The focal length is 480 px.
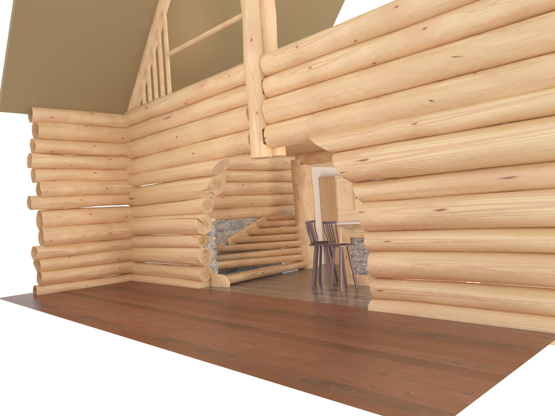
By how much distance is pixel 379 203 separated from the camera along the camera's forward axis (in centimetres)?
715

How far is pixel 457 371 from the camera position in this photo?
4423 mm

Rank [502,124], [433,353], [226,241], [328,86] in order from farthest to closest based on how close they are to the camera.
[226,241] → [328,86] → [502,124] → [433,353]

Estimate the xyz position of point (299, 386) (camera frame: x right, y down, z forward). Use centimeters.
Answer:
(20, 161, 432)

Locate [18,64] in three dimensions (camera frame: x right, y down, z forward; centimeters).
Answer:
(-563, -312, 1043)

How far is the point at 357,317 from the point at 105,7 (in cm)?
878

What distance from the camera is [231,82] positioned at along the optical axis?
9.54 metres

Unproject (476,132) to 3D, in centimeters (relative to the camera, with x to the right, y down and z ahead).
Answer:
(250, -95, 606)

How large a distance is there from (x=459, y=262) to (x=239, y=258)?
6663 mm

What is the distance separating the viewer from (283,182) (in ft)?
46.6

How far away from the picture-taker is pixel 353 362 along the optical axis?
4895 mm

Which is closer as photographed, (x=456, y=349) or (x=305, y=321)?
(x=456, y=349)

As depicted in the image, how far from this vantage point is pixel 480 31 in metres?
6.13

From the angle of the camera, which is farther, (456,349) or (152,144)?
(152,144)

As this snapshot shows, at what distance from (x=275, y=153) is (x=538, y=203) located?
482 cm

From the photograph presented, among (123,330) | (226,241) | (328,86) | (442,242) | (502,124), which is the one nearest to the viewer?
(502,124)

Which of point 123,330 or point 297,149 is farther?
point 297,149

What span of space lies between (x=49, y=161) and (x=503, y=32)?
9808 mm

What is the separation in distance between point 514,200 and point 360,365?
2778mm

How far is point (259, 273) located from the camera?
11.3 meters

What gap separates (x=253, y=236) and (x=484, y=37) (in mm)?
8147

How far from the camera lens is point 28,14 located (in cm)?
996

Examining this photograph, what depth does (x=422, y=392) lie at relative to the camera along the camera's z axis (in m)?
3.99
